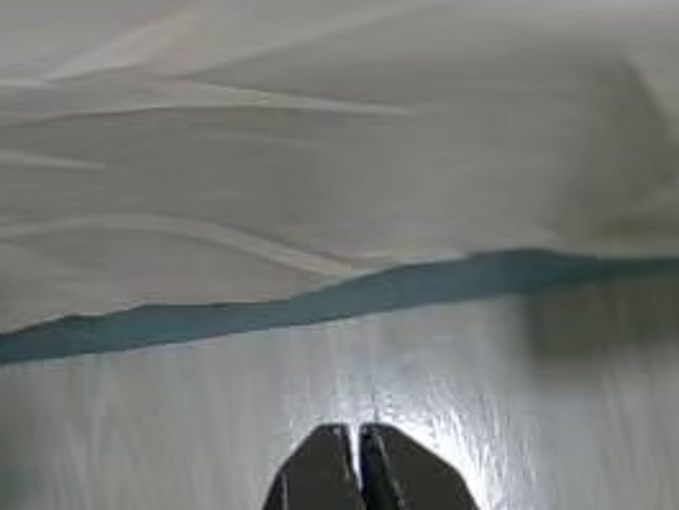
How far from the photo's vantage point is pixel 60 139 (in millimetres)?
288

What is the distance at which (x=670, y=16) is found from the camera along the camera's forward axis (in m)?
0.286

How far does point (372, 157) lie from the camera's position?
0.340 meters

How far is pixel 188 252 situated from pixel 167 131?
0.319 feet

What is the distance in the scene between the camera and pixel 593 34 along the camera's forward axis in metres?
0.288

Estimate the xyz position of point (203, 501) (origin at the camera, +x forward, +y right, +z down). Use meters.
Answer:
(0.635, -0.086, 0.154)

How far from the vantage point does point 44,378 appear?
64.4 centimetres

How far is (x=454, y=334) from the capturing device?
2.228 ft

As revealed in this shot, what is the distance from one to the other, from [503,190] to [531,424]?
320 mm

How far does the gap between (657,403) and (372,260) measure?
13.08 inches

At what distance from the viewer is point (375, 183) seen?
1.174ft

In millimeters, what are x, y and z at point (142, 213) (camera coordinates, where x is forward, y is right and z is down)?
(347, -67, -14)

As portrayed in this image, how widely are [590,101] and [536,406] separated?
380 mm

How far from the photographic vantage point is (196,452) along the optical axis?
2.116 feet

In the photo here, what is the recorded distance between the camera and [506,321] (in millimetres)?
686

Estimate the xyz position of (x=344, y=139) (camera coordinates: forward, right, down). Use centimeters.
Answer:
(32.3, 0.1, -3.5)
